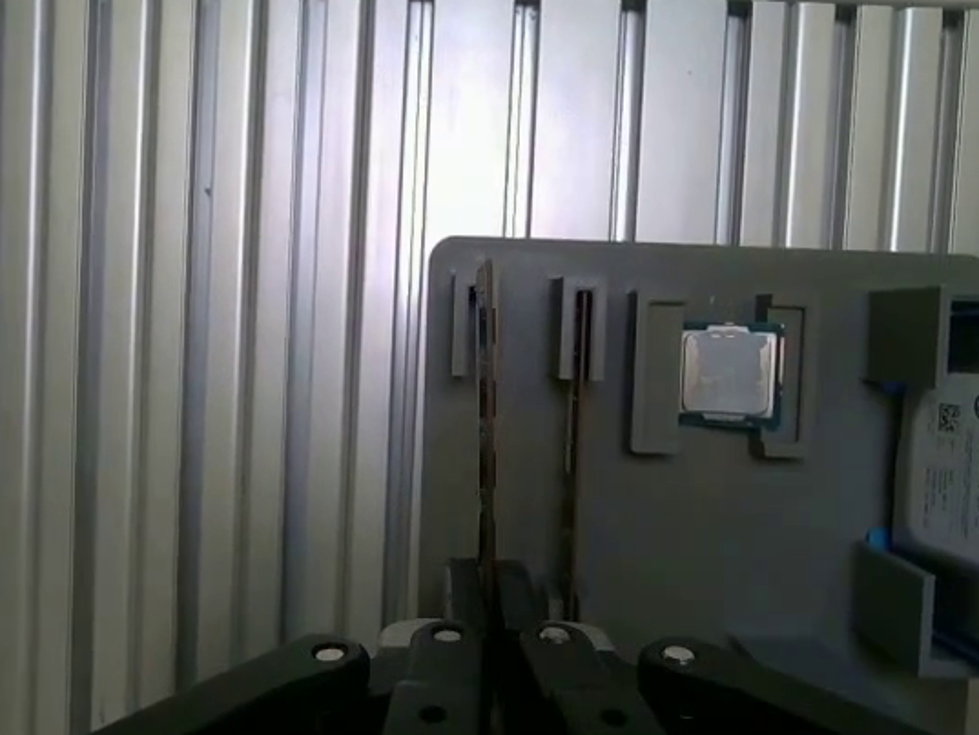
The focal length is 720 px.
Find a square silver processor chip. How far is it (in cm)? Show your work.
Location: (730, 383)
Edge pixels: (729, 424), (732, 324)
Size in the image = √((732 − 729)² + (424 − 324)²) = 100 px
Actual size ≈ 3.5 cm
Depth = focal length × actual size ÷ size in the image = 720 × 3.5 ÷ 100 = 25.2 cm
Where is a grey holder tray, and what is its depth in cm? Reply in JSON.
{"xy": [717, 535], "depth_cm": 26.3}
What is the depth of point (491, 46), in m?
0.263
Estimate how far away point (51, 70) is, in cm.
26.4
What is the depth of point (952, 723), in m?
0.269
